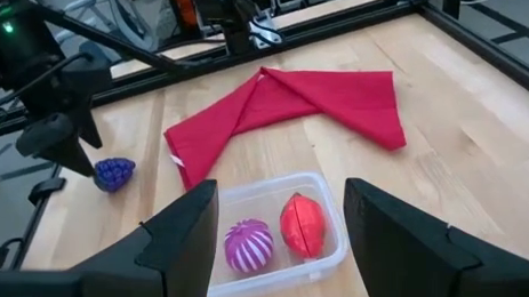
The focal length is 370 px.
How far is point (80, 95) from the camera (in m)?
0.447
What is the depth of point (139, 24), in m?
2.800
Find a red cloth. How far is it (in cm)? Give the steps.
Location: (282, 95)
Edges: (166, 139), (394, 96)
Size in pixels = √((394 − 166)² + (139 − 96)²) = 232 px
Physical size ≈ 35.7 cm
Distance from the camera = focal length × physical size ÷ size in pixels = 370 × 35.7 ÷ 232 = 56.9 cm
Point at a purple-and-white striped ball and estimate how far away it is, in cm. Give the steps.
Location: (249, 242)
Edges: (224, 246), (272, 246)
Size in pixels = 272 − 224 = 48 px
Physical size ≈ 5.0 cm
Distance from the camera = focal length × physical size ÷ size in pixels = 370 × 5.0 ÷ 48 = 38.5 cm
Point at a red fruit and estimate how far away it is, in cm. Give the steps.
Location: (303, 225)
Edges: (302, 195), (302, 257)
Size in pixels = 257 − 195 = 62 px
Physical size ≈ 6.1 cm
Distance from the camera = focal length × physical size ÷ size in pixels = 370 × 6.1 ÷ 62 = 36.4 cm
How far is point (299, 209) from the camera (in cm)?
37.5
